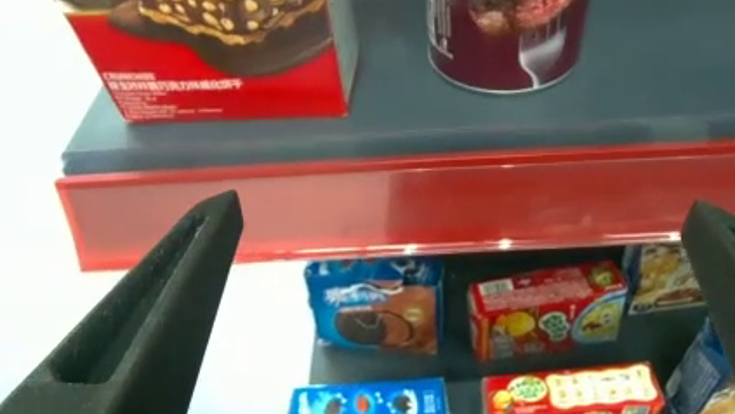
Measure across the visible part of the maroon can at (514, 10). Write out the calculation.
Physical span ~ 6.2 cm
Edges: (428, 10), (584, 10)
Span in the image = 584 - 428 = 156 px
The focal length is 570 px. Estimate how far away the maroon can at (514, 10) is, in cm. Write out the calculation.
Distance = focal length * physical span / span in the image = 570 * 6.2 / 156 = 22.7 cm
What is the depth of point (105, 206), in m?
0.229
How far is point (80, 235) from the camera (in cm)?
23.5
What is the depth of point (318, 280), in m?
0.583
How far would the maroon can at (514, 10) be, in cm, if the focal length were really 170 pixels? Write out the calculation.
Distance = focal length * physical span / span in the image = 170 * 6.2 / 156 = 6.8 cm
